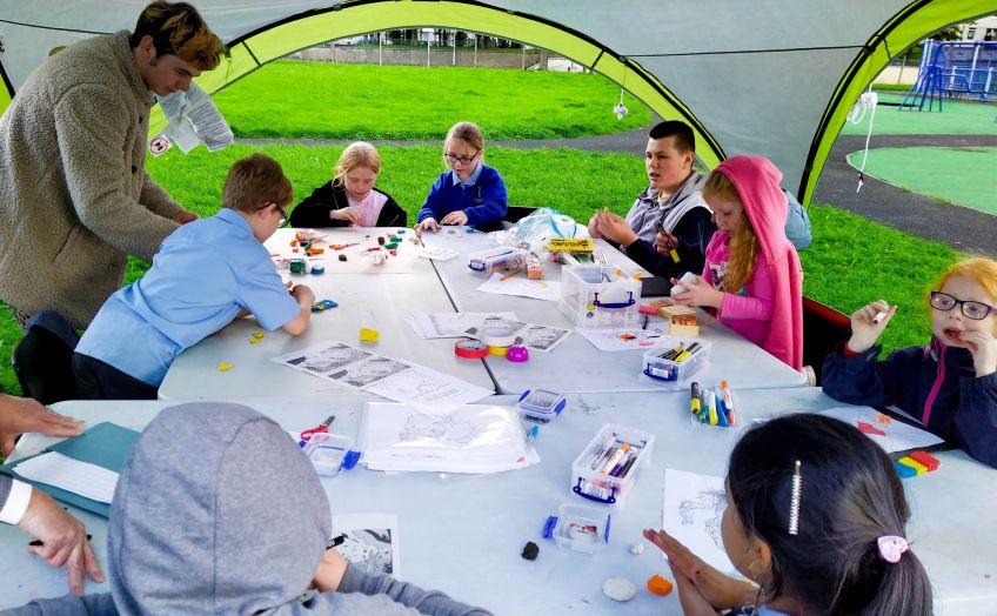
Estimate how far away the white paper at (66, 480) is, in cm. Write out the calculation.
Edge pixels: (20, 462), (114, 492)
True size parallel to the image plane ≈ 19.5 cm
Size in pixels = √((114 − 20)² + (492 − 462)²) = 99 px
Focal length ≈ 750 px
Distance from the camera = focal length × true size / size in pixels = 750 × 19.5 / 99 = 147.7 cm
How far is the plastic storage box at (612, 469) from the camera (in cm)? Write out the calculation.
Edge pixels: (632, 428), (585, 499)
True size parallel to the image plane ≈ 17.6 cm
Size in pixels = √((632 − 585)² + (499 − 428)²) = 85 px
Distance from the camera = focal length × true size / size in pixels = 750 × 17.6 / 85 = 155.3 cm
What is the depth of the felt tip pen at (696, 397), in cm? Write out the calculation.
Edge pixels: (696, 382), (696, 416)
True size parallel to the image plane ≈ 8.7 cm
Size in pixels = 416 − 382 = 34 px
Distance from the camera = focal length × true size / size in pixels = 750 × 8.7 / 34 = 191.9 cm
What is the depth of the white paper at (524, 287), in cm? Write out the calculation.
Edge pixels: (480, 284), (560, 295)
True size parallel to the image plane ≈ 32.2 cm
Size in pixels = √((560 − 480)² + (295 − 284)²) = 81 px
Distance from the camera = focal length × true size / size in pixels = 750 × 32.2 / 81 = 298.1 cm
